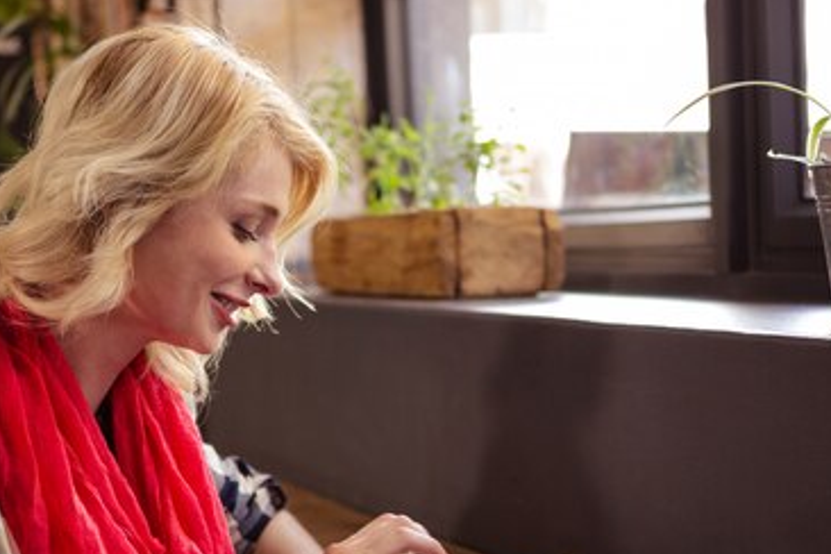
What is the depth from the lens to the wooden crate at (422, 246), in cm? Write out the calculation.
Opposite edges: (310, 257), (563, 249)
Physical size across the view: about 35.2 cm
Apparent size = sqrt((563 - 310)^2 + (257 - 249)^2) = 253 px
Focal length: about 1850 px
Distance = focal length * physical size / apparent size = 1850 * 35.2 / 253 = 257.4 cm
